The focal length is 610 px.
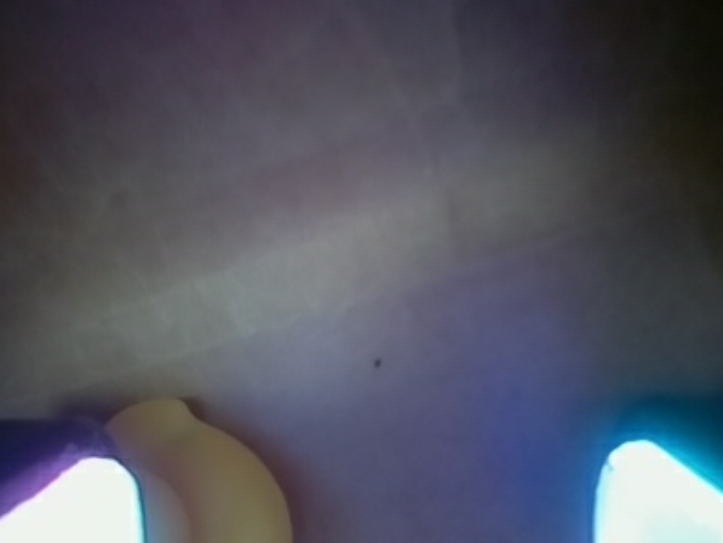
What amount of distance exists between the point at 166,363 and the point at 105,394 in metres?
0.01

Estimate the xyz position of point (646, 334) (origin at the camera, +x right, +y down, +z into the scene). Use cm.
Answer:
(4.0, 0.9, 8.6)

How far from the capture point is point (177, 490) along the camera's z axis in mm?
84

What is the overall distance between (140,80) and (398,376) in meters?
0.06

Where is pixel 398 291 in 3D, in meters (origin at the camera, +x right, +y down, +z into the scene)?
(0.005, 0.003, 0.087)

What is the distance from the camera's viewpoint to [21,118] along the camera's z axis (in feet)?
0.28

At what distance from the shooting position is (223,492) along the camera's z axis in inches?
3.31

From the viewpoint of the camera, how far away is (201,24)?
0.08 meters

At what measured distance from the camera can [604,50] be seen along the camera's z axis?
8.3cm

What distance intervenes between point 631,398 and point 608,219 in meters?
0.03

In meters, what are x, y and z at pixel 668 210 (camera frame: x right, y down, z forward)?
(0.043, -0.008, 0.084)

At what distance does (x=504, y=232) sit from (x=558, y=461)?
0.110 ft

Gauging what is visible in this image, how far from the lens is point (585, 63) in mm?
83

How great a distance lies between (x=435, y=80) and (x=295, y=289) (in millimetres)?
36

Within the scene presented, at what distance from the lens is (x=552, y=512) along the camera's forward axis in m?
0.09

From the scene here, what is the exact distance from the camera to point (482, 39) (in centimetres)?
8.3

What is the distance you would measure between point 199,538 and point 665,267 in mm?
75

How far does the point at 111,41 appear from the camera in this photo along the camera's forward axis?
0.08m
